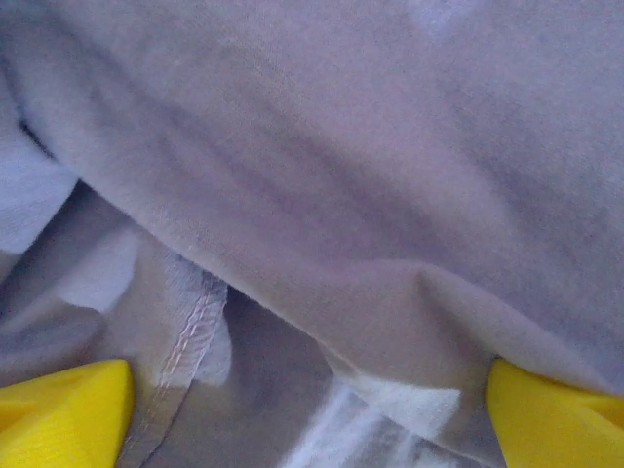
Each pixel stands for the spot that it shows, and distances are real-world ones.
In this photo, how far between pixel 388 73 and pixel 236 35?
38 mm

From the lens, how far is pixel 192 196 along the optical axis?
0.270 feet

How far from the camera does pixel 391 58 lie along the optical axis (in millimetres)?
96

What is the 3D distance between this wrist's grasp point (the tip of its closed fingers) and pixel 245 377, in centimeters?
1.6

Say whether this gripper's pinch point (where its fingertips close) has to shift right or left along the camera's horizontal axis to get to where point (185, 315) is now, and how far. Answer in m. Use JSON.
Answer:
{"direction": "left", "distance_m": 0.028}

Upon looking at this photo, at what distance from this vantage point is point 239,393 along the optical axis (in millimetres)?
94

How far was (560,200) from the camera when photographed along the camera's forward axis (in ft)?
0.344

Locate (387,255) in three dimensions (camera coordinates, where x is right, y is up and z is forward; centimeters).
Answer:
(2.0, -0.5, 9.2)

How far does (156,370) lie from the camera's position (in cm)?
8.6

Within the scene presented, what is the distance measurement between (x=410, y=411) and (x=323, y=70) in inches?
3.31

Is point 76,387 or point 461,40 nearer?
point 76,387

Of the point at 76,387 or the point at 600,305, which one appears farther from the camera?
the point at 600,305

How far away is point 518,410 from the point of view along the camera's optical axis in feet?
0.267

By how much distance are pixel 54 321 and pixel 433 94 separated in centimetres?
10.7

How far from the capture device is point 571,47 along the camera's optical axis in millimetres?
105

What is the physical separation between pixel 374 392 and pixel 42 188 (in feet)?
0.278

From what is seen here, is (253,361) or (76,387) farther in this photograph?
(253,361)

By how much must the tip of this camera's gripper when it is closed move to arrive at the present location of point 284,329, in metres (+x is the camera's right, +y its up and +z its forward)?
(-0.006, 0.012, 0.003)

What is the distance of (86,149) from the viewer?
78mm

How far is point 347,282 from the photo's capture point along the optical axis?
8.5cm

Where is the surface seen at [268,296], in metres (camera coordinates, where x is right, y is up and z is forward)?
(-0.008, -0.013, 0.082)

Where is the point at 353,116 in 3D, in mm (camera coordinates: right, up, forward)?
(11, 28, 90)

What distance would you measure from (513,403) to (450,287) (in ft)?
0.092
